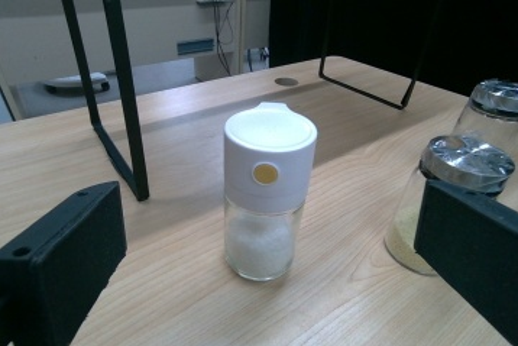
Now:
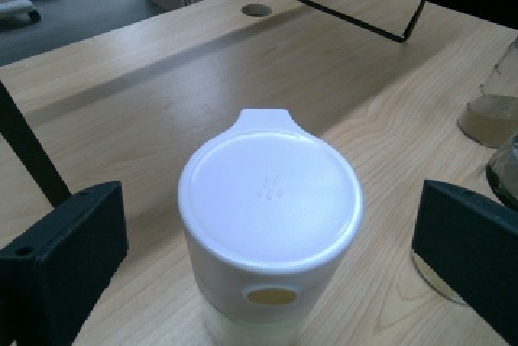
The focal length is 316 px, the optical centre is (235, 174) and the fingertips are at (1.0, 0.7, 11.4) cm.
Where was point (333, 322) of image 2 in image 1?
[318, 272]
